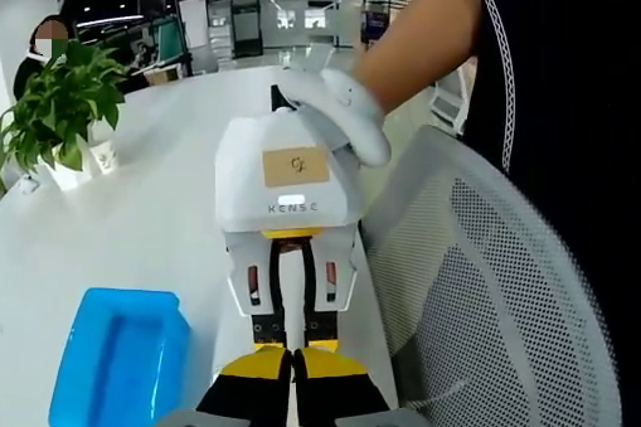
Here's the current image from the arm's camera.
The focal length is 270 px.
Would you say the tan label at x=301, y=164 or the blue container at x=122, y=368 is farther from the camera? Tell me briefly.
Answer:
The blue container.
Estimate the actual length of the tan label at x=301, y=164. Report lengths in inches. Tell me briefly.
Answer:
1.0 inches end to end.
